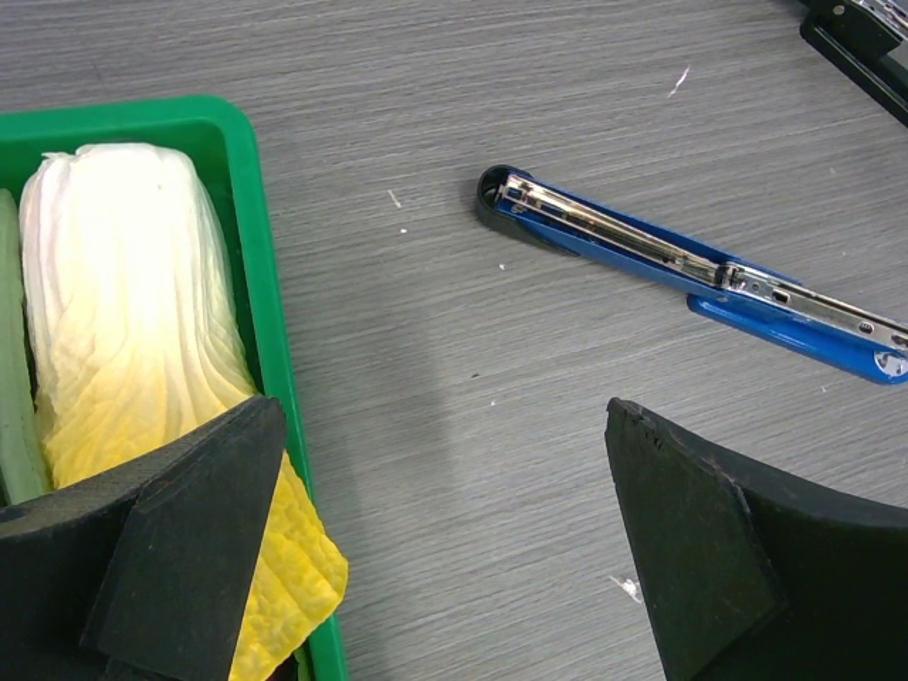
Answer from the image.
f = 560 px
<question>In the left-right direction, how far is the green basket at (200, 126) from the fingers?</question>
<answer>3.8 inches left</answer>
<question>Please estimate the fingertips' distance from the blue stapler.</question>
<answer>about 8.4 inches</answer>
<question>Question for the scene: gripper goes 10 inches ahead in its facing direction — is the green basket still beyond it? (Y/N)</question>
<answer>N</answer>
